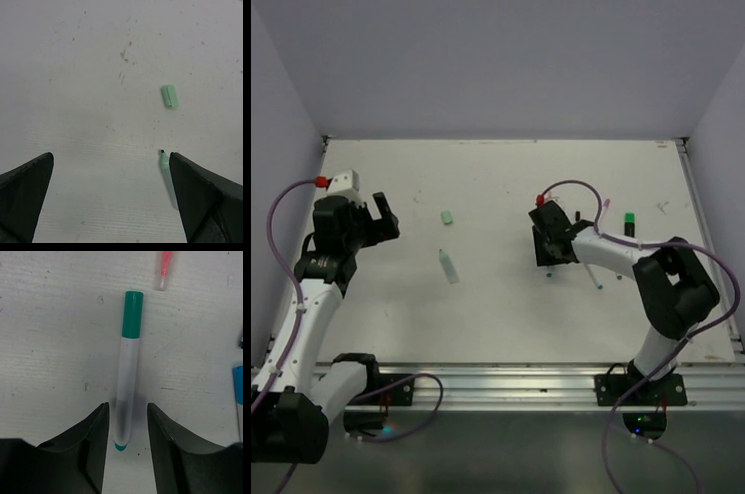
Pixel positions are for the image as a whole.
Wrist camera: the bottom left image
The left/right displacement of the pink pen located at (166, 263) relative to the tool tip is 1.0 in right.
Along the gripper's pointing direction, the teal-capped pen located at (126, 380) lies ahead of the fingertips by 0.5 in.
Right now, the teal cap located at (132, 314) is 2.4 in from the gripper tips.
